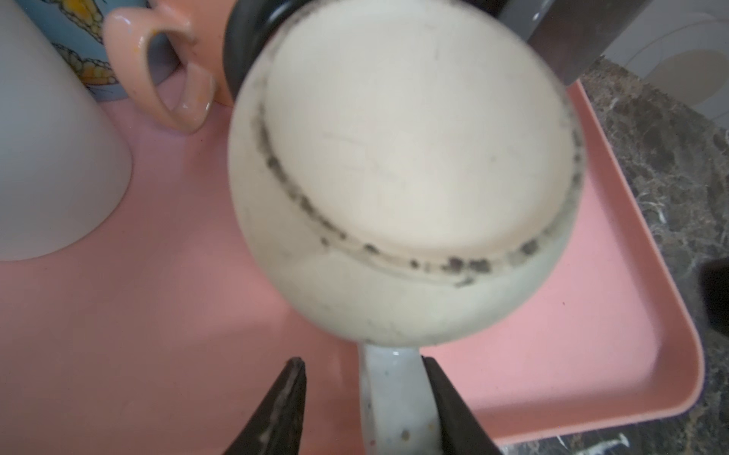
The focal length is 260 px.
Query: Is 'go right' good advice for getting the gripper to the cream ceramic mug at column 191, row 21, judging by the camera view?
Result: no
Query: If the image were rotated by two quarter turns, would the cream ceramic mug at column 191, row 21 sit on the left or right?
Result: right
